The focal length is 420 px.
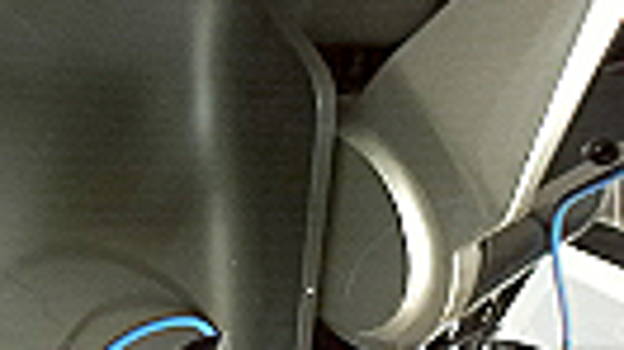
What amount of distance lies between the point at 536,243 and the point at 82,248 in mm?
218

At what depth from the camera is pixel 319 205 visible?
0.642ft

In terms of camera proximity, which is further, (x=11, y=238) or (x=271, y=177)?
(x=271, y=177)

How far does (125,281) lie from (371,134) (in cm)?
12.9

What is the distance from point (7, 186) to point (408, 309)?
16.8cm

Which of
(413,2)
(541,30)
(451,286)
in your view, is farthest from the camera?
(413,2)

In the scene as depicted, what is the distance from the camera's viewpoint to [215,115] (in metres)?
0.19

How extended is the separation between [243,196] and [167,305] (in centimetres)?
6.6

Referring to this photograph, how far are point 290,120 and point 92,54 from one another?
0.271 feet

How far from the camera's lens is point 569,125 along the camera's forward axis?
0.483 feet

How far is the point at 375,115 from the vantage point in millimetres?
183

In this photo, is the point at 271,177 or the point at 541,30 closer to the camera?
the point at 541,30

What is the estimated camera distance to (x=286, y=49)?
0.18 m

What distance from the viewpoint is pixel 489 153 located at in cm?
15.6

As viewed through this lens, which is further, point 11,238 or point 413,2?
point 413,2

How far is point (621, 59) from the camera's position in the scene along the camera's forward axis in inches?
5.59

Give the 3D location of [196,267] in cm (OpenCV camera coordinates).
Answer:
(-5.9, 4.7, 21.0)

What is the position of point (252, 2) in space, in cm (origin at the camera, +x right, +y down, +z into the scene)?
(-2.5, -7.2, 17.8)

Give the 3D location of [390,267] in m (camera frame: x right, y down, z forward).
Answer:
(0.034, 0.040, 0.187)

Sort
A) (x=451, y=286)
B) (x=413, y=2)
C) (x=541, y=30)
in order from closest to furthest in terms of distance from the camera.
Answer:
(x=541, y=30)
(x=451, y=286)
(x=413, y=2)

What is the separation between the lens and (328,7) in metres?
0.26

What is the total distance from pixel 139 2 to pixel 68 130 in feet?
0.19

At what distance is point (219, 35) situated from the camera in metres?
0.18
